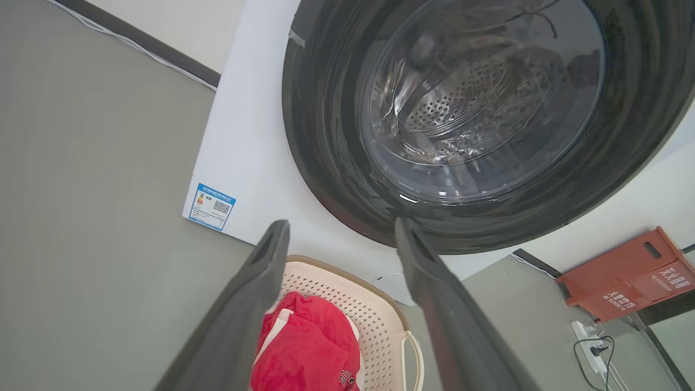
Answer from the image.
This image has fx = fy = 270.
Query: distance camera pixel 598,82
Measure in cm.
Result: Its depth is about 32.6 cm.
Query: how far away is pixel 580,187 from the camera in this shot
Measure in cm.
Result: Looks like 40.5 cm.
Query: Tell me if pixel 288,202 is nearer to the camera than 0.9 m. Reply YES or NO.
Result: YES.
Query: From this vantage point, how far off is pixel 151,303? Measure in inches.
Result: Somewhere near 16.8 in.
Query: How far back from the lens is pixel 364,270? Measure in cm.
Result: Around 60.3 cm.
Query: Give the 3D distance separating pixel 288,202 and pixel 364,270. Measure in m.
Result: Roughly 0.236 m in a straight line.
